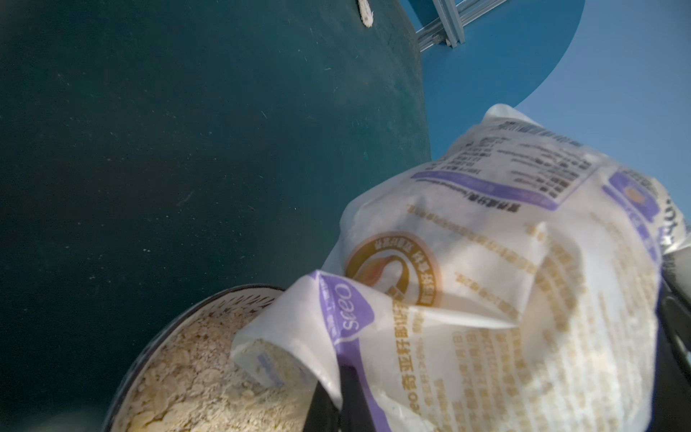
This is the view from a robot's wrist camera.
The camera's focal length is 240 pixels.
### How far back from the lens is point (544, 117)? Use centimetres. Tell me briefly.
The range from the camera to point (544, 117) is 51.4 cm.

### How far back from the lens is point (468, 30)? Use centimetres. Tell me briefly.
The range from the camera to point (468, 30) is 57.5 cm.

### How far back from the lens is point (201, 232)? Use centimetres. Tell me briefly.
The range from the camera to point (201, 232) is 15.8 cm.

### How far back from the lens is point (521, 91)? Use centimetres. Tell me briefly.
The range from the camera to point (521, 91) is 53.1 cm.

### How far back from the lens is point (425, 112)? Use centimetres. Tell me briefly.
The range from the camera to point (425, 112) is 58.9 cm.

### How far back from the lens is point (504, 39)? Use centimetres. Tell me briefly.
The range from the camera to point (504, 39) is 53.9 cm.

